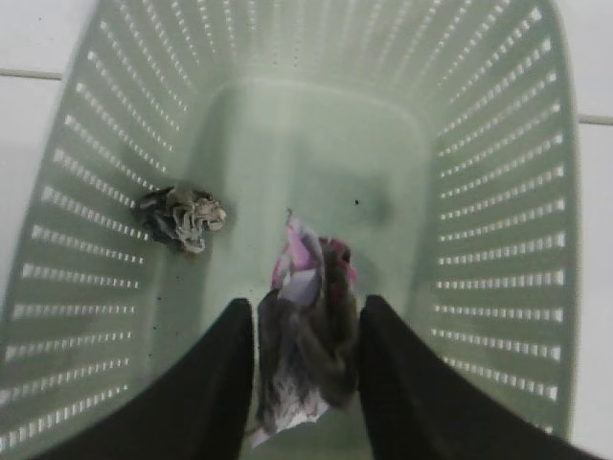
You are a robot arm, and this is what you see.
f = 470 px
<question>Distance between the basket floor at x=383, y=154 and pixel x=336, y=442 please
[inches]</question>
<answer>5.3</answer>
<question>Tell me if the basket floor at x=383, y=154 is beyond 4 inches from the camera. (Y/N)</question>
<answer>Y</answer>
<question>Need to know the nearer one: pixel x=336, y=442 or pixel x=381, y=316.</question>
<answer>pixel x=381, y=316</answer>
